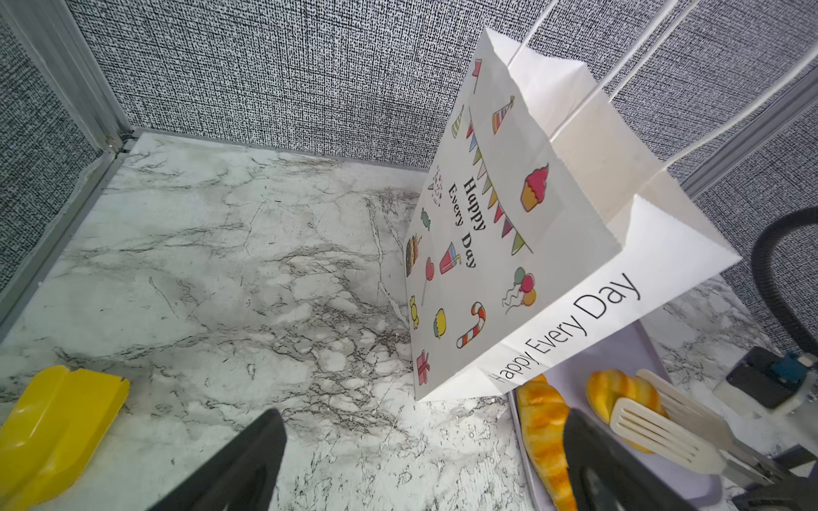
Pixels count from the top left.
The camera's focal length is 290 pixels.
Measured left/right from the fingertips, the croissant located at column 612, row 386 sits 22.0 cm to the right.
Distance from the fingertips to the white paper bag located at column 558, row 236: 10.1 cm.
In the gripper's forward direction, the gap from the tips to the croissant located at column 612, row 386 measures 16.8 cm.
